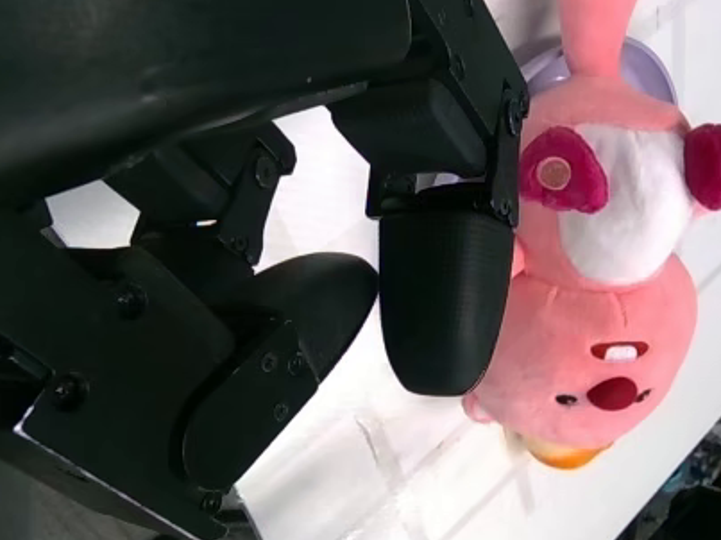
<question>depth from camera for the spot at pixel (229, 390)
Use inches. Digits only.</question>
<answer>3.9</answer>
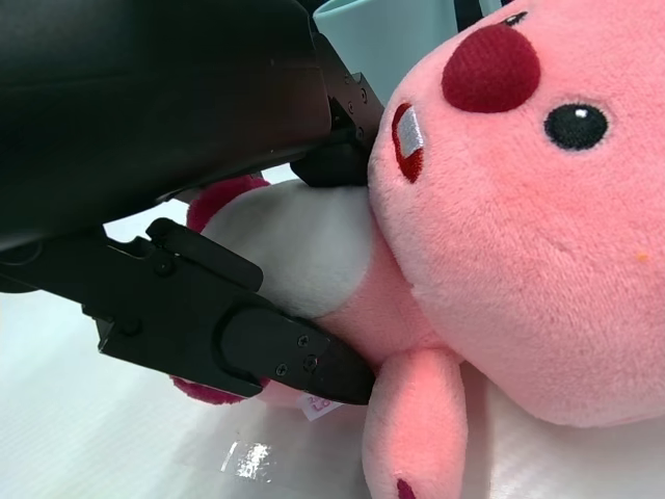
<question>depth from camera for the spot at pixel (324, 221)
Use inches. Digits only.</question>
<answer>4.1</answer>
